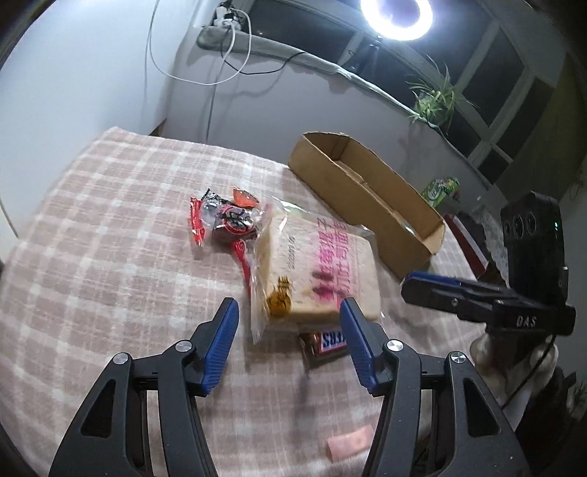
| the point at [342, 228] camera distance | 180 mm. |
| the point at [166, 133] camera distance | 614 mm. |
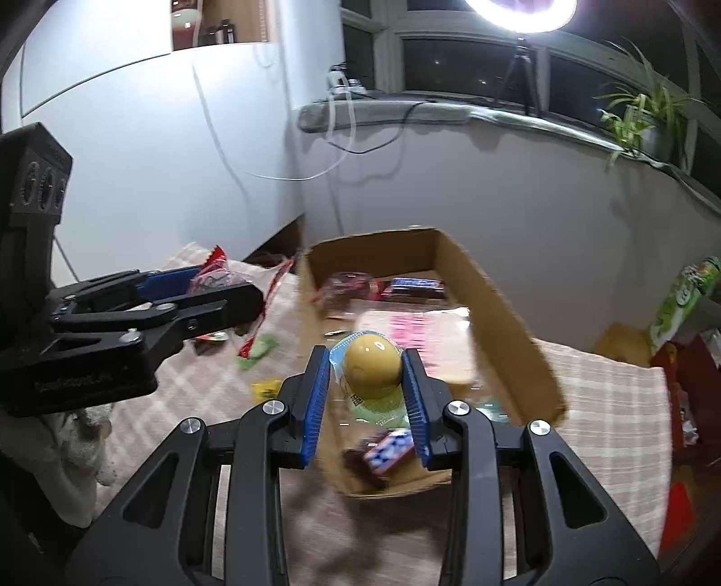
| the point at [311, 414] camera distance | 82 mm. |
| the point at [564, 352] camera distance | 237 mm. |
